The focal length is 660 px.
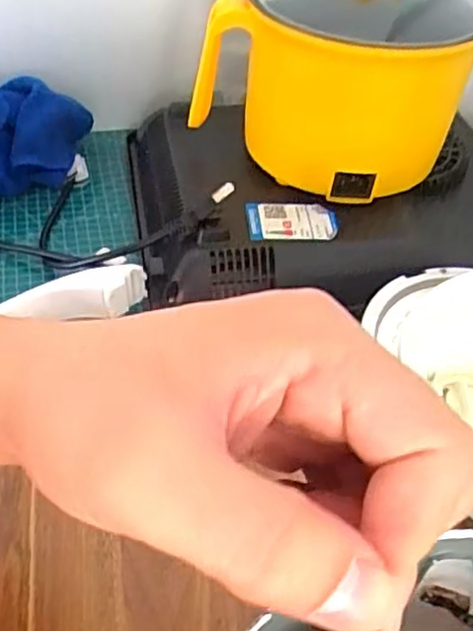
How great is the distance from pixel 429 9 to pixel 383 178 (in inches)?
5.65

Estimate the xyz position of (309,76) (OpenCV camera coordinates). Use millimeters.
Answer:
(49, -164, 470)

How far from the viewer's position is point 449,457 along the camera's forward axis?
0.468 feet

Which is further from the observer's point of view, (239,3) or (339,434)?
(239,3)

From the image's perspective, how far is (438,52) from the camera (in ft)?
1.45

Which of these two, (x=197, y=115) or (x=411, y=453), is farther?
(x=197, y=115)

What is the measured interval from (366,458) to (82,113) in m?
0.55

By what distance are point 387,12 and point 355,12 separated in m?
0.02

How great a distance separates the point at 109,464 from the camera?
0.439 ft

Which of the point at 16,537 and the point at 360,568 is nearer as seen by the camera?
the point at 360,568

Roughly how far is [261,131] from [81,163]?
0.18 m

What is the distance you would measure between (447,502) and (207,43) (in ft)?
1.38

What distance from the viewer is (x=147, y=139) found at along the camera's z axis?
621 mm

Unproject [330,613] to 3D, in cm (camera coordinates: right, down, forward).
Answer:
(1.9, 6.0, 13.1)

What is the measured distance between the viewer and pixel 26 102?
576 millimetres

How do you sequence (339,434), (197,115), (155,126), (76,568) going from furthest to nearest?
(155,126), (197,115), (76,568), (339,434)

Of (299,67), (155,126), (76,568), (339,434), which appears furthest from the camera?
(155,126)

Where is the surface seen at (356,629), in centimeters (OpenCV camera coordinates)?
(2.5, 6.5, 13.5)

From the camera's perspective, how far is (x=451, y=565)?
227 mm

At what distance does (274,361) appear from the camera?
14.9 cm

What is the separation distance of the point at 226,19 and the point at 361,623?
17.37 inches

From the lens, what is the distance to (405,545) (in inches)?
5.52

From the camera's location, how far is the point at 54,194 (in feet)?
1.92
